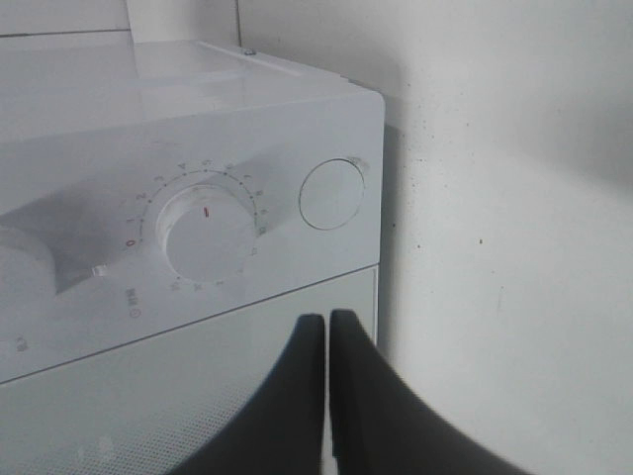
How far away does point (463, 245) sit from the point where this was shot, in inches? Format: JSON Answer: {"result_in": 8.7}
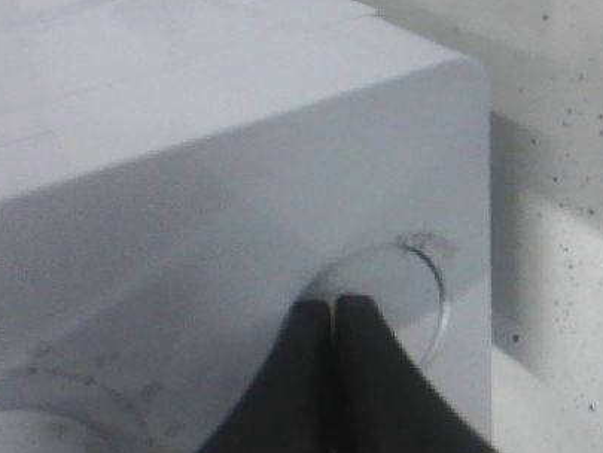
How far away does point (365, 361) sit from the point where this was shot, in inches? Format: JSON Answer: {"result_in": 3.8}
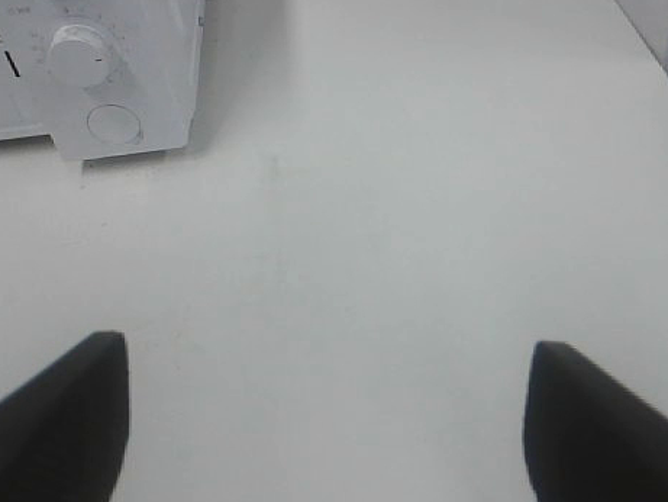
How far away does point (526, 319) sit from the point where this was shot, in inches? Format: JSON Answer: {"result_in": 16.6}
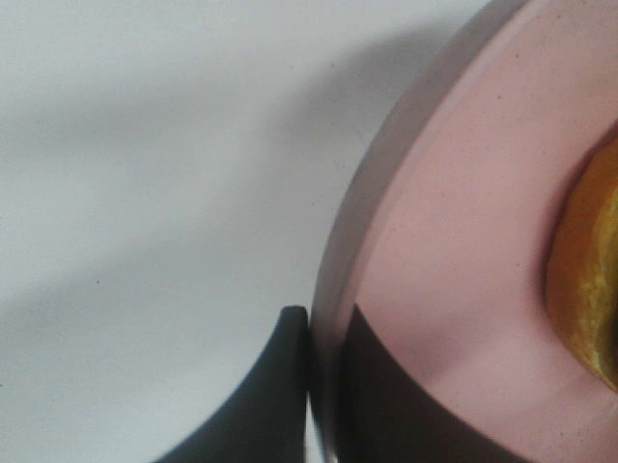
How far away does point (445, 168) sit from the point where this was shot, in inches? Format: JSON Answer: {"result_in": 4.7}
